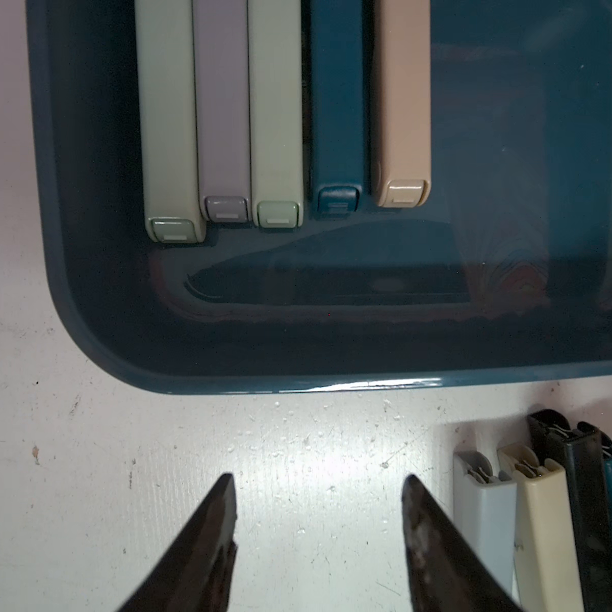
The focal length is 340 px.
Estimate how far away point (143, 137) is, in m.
0.18
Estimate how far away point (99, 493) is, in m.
0.21
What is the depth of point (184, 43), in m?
0.18
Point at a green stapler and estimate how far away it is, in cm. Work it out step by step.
Position in the image: (277, 116)
Edge pixels: (250, 114), (301, 113)
Size in the image = √((301 − 250)² + (114 − 113)²) = 51 px
True size ≈ 2.7 cm
Distance = focal length × true size / size in the image = 340 × 2.7 / 51 = 18.0 cm
